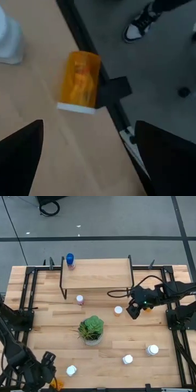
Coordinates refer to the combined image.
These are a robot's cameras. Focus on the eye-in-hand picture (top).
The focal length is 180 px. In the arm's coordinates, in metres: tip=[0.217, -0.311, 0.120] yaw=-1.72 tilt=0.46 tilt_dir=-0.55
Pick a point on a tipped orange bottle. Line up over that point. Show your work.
Tipped orange bottle: pixel (79, 81)
Going straight down, the gripper lands at: (66, 120)
Error right in the picture ~ 0.009 m
Error up in the picture ~ 0.045 m
Picture right, in the arm's axes = (cos(yaw), sin(yaw)) = (cos(-1.72), sin(-1.72)) = (-0.149, -0.989)
Picture up, in the arm's axes = (-sin(yaw), cos(yaw)) = (0.989, -0.149)
Move = error right * picture right + error up * picture up = 0.009 * (-0.149, -0.989) + 0.045 * (0.989, -0.149) = (0.043, -0.016) m
New position = tip + move = (0.217, -0.311) + (0.043, -0.016) = (0.260, -0.327) m
Length of the move = sqrt(0.043**2 + (-0.016)**2) = 0.046 m
Lined up before the move (within 0.02 m)? 0.046 >= 0.02, so no
